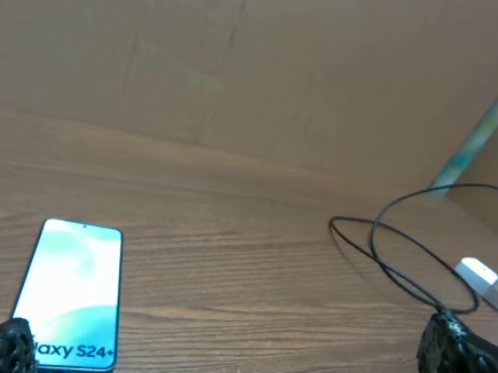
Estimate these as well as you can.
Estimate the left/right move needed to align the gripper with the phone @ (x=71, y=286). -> Close to 114 mm to the left.
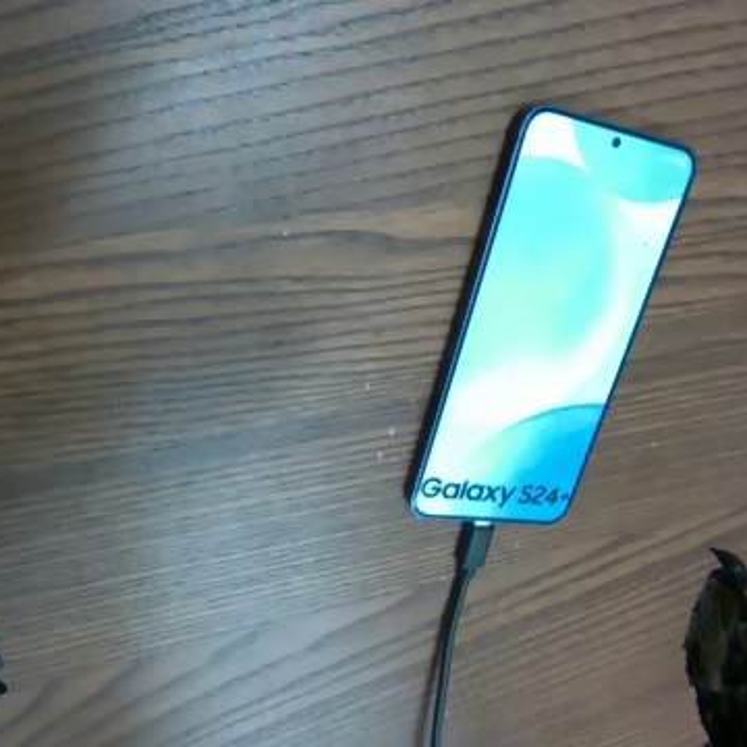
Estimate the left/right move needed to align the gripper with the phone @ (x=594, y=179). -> Close to 97 mm to the right.
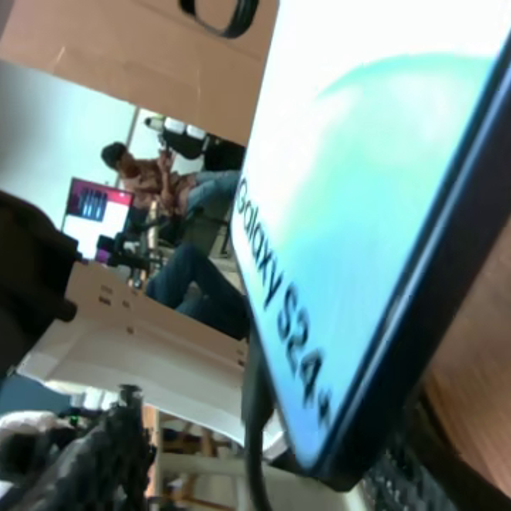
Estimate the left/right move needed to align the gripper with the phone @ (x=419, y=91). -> Close to 15 mm to the right.
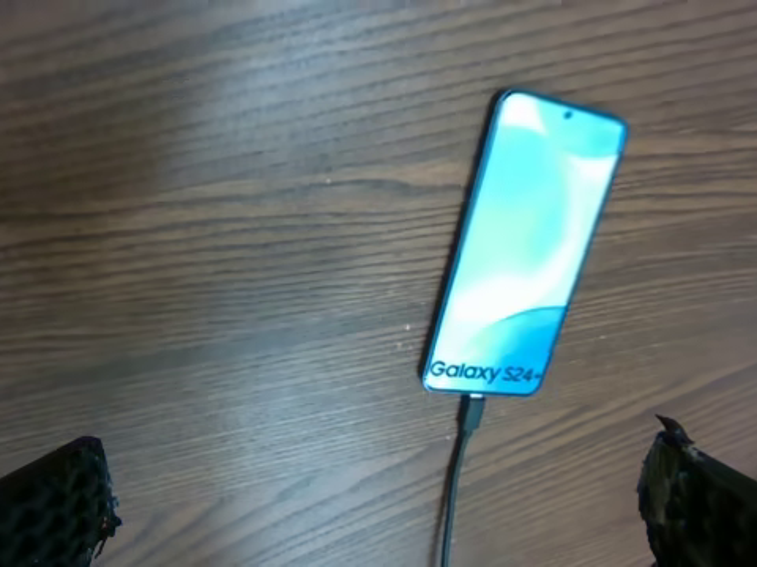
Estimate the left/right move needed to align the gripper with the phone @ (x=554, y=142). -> Close to 94 mm to the right.
